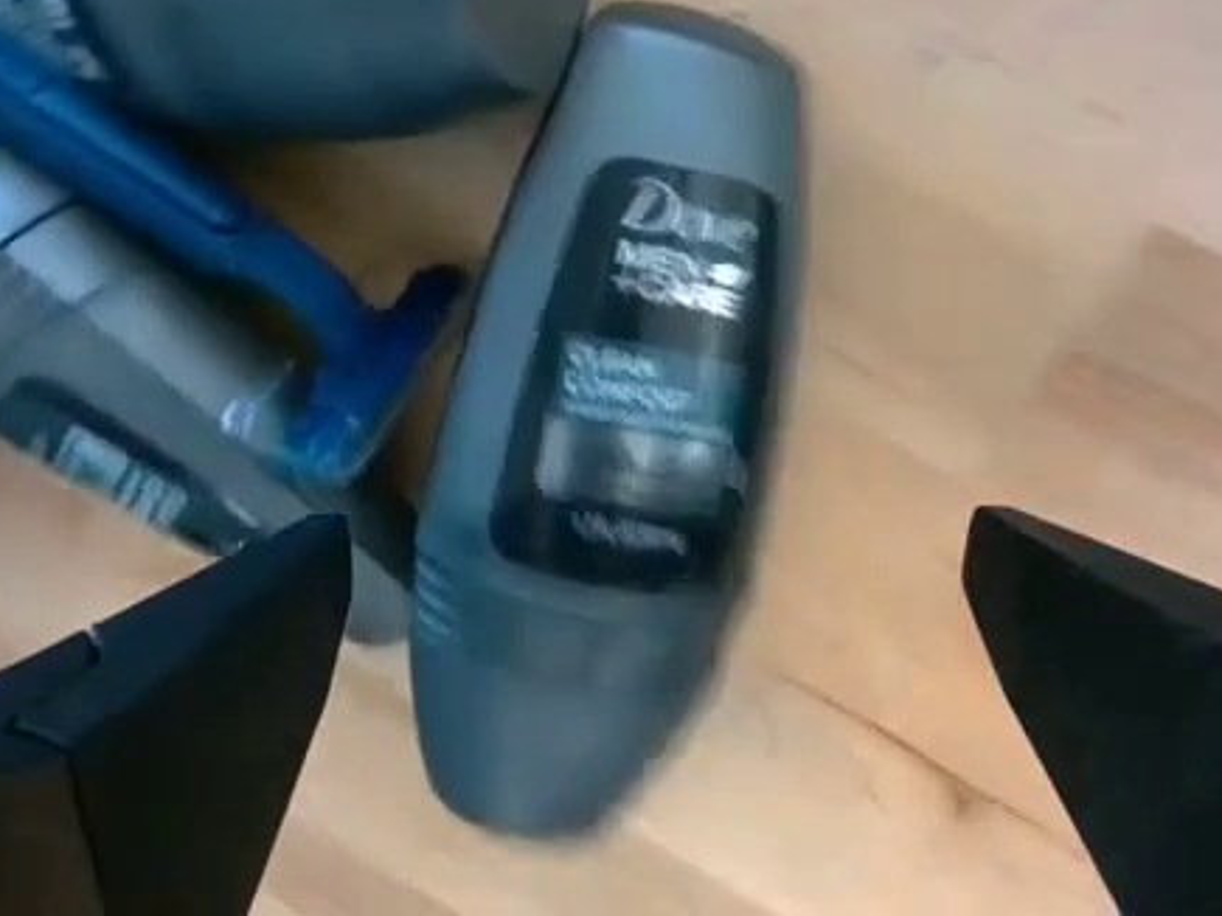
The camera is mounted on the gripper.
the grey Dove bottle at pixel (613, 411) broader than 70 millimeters Nope.
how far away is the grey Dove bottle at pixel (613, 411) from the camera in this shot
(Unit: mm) 112 millimeters.
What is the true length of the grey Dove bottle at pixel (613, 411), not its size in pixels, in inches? 4.4 inches.
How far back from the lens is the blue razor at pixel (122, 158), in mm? 120 millimeters.
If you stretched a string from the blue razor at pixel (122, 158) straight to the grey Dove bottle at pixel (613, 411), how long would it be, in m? 0.073 meters.
